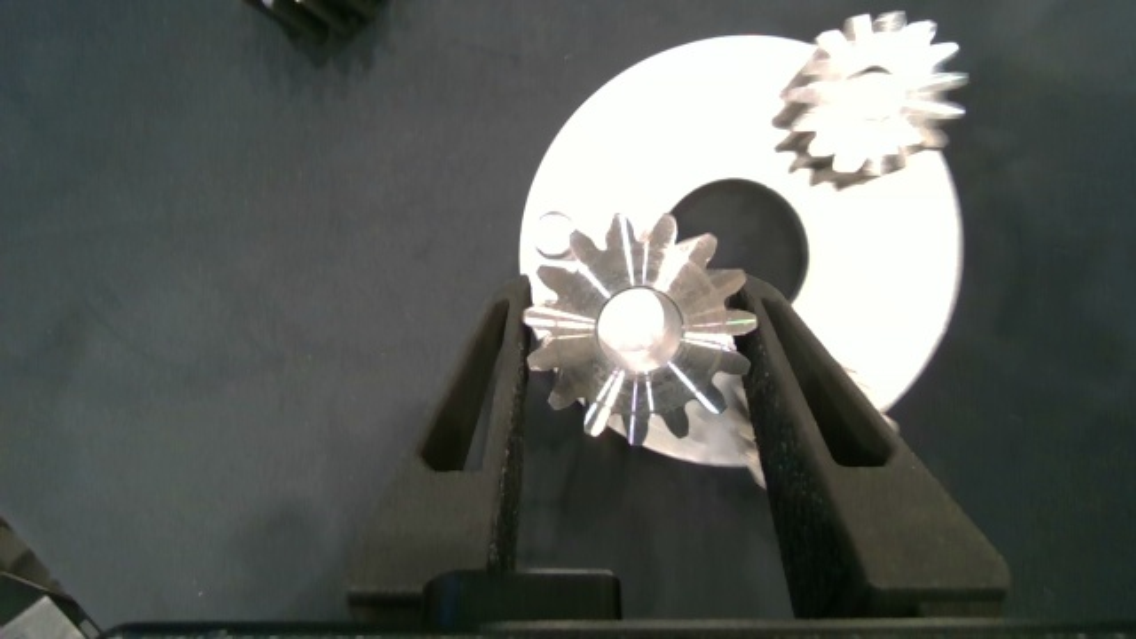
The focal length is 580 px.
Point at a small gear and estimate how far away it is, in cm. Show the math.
Location: (636, 327)
Opposite edges: (618, 414), (667, 215)
Span in pixels = √((667 − 618)² + (414 − 215)²) = 205 px
Physical span ≈ 3.7 cm
Distance = focal length × physical span / span in pixels = 580 × 3.7 / 205 = 10.5 cm
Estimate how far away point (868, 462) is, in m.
0.081
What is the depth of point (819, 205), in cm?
18.1
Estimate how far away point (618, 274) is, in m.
0.102
